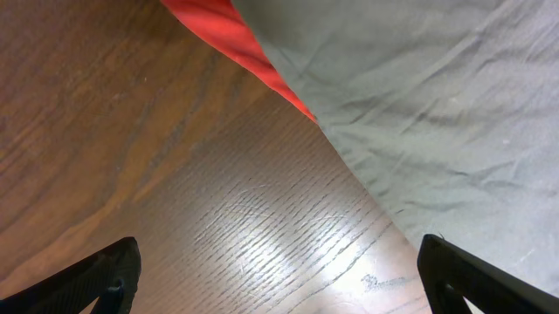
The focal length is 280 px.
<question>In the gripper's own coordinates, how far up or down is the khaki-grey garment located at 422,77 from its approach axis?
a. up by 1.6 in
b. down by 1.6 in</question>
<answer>a</answer>
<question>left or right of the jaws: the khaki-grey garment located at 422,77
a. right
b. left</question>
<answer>a</answer>
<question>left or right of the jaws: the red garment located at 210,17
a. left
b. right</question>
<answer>a</answer>
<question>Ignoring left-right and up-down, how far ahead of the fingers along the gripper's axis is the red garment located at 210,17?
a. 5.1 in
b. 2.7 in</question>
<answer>a</answer>
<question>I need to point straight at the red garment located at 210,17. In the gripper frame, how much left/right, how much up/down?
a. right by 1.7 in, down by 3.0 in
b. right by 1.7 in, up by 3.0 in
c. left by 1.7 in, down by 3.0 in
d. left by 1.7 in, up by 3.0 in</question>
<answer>d</answer>
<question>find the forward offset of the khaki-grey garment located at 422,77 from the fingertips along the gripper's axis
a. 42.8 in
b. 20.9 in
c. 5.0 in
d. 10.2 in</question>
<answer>c</answer>
